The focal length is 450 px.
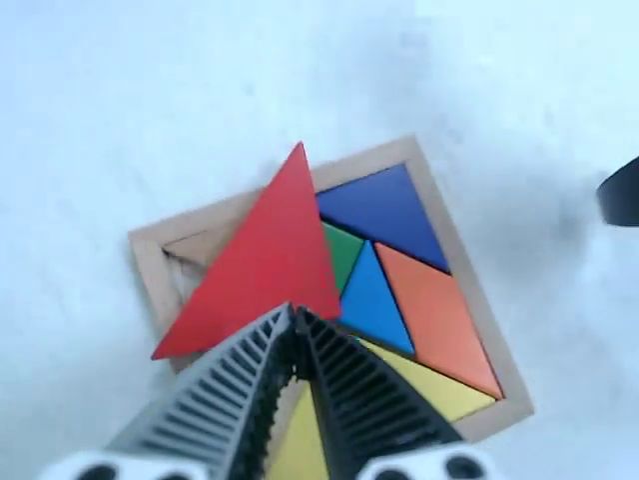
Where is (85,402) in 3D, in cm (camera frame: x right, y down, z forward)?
(-8.6, 5.9, 16.6)

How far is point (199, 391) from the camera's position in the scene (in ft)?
0.300

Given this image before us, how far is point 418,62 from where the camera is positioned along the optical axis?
0.205 metres

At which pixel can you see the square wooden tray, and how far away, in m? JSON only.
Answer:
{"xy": [148, 262], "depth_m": 0.169}

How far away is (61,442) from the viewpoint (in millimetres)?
163

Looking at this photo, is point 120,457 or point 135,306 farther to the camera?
point 135,306

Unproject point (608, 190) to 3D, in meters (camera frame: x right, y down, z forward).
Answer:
(0.103, -0.018, 0.162)

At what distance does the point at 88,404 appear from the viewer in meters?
0.166

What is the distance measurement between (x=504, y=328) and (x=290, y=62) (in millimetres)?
146

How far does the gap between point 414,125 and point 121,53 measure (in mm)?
131

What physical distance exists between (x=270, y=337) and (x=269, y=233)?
0.207 feet

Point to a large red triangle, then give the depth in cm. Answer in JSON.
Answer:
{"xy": [262, 262], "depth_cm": 17.0}

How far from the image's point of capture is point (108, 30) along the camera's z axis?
0.196 meters

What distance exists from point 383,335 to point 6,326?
0.142 m

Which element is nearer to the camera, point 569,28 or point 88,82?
point 88,82

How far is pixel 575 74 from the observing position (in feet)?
0.692

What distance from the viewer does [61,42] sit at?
0.634 ft

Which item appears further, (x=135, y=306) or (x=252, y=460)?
(x=135, y=306)

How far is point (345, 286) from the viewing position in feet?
0.565
